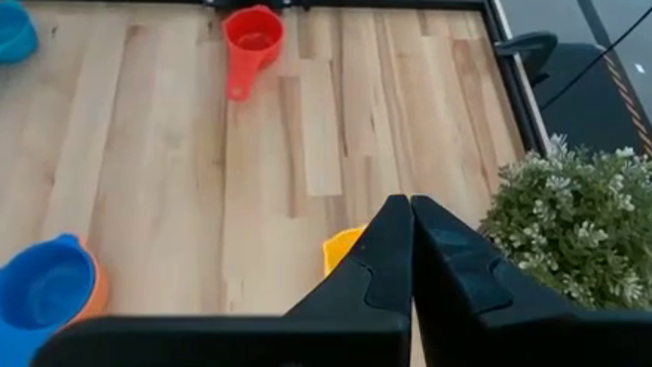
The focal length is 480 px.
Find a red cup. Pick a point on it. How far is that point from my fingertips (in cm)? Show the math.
Where the fingertips would meet: at (414, 212), depth ≈ 10.9 cm
Red cup: at (254, 33), depth ≈ 65.8 cm
Forward = object depth − fingertip depth = 65.8 − 10.9 = 54.9 cm
Right of the fingertips ≈ -16.5 cm
Down from the fingertips ≈ -15.1 cm
Total distance = √(forward² + right² + down²) = √(54.9² + (-16.5)² + (-15.1)²) = 59.3 cm
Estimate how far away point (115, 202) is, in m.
0.528
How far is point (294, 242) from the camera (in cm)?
53.6
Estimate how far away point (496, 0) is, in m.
0.778
